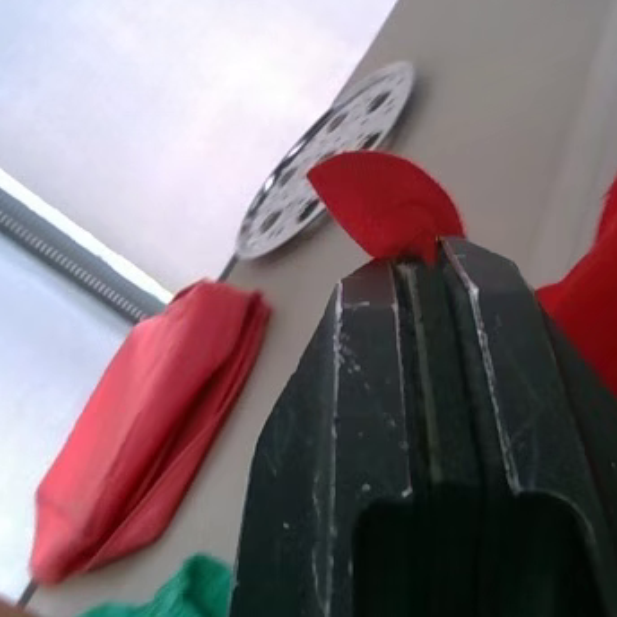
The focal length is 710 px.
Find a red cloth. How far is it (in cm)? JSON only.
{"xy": [117, 481], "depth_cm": 42.1}
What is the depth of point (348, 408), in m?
0.062
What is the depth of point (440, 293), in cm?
7.9
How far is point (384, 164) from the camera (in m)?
0.096
